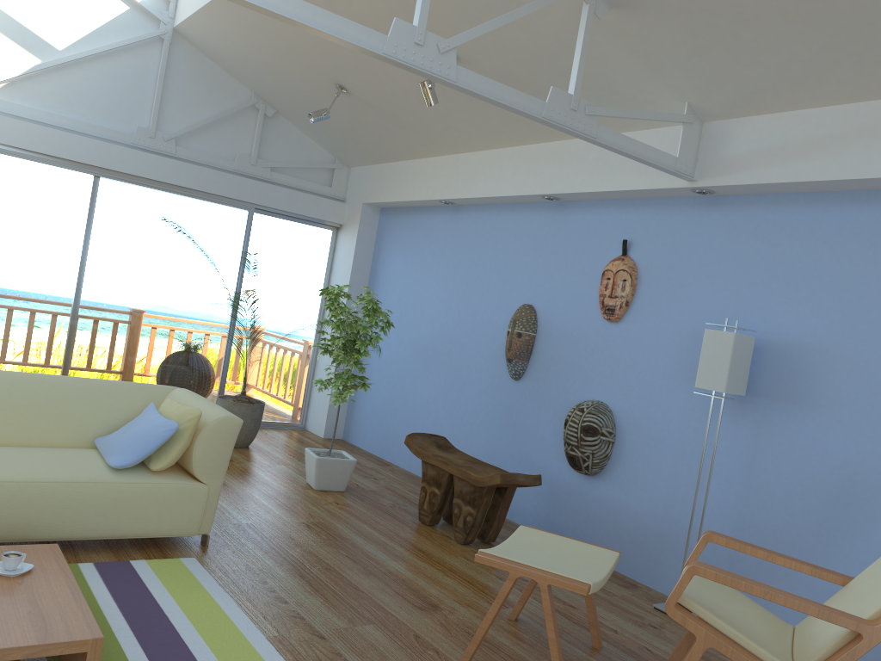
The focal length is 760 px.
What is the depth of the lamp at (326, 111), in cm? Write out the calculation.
Edges: (345, 87), (311, 123)
True size ≈ 37.3 cm
Size in pixels = √((345 - 311)² + (123 - 87)²) = 50 px
Depth = focal length · true size / size in pixels = 760 · 37.3 / 50 = 567.0 cm
